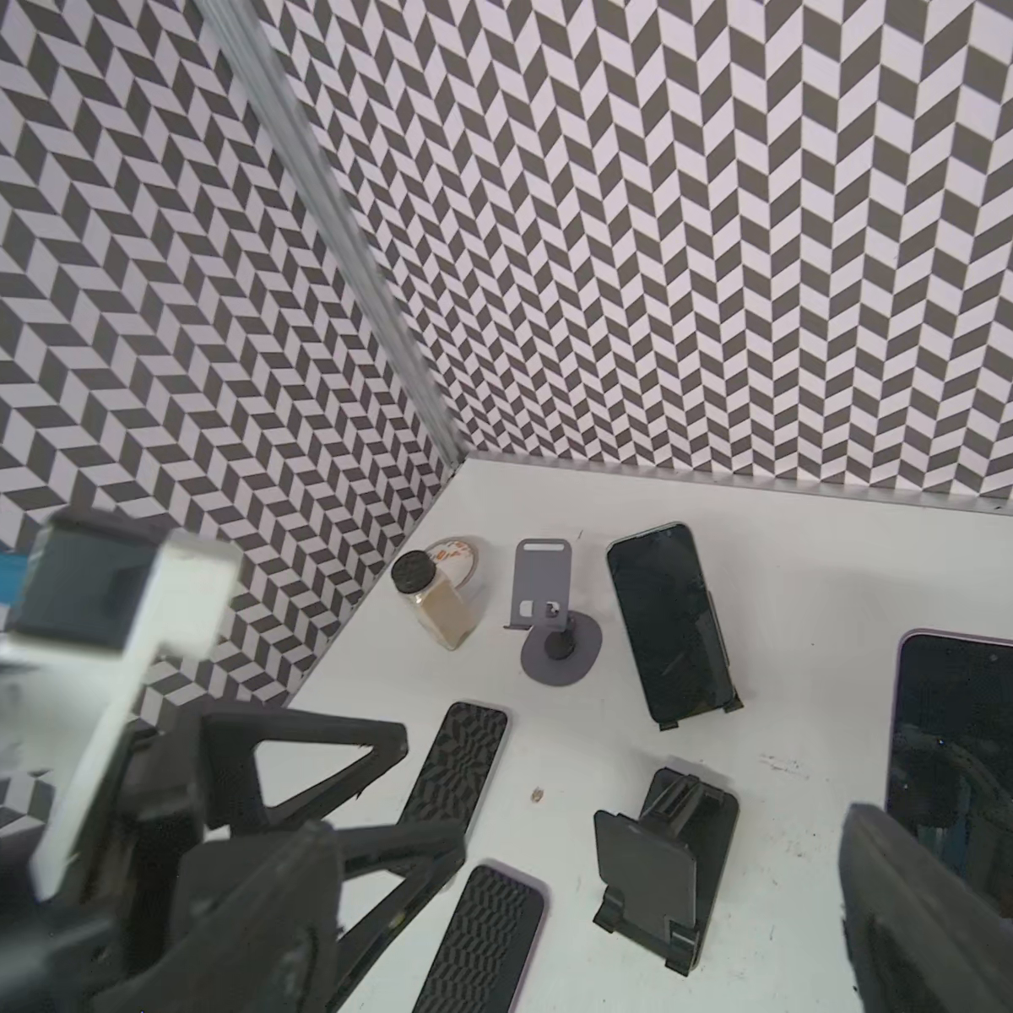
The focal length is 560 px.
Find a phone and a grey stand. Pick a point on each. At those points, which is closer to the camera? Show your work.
Phone: at (674, 631), depth: about 44.5 cm
Grey stand: at (560, 648), depth: about 56.9 cm
Comparison: 44.5 < 56.9
Closer: phone
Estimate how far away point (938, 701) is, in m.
0.304
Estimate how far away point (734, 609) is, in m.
0.549
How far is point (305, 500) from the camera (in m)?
0.658
